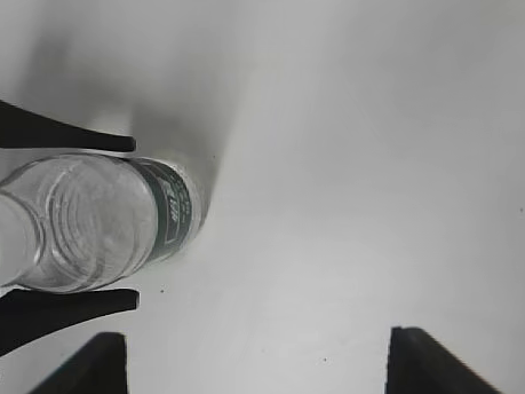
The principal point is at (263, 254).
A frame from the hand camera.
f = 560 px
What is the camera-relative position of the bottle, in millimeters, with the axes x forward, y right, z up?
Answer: [209, -70, 12]
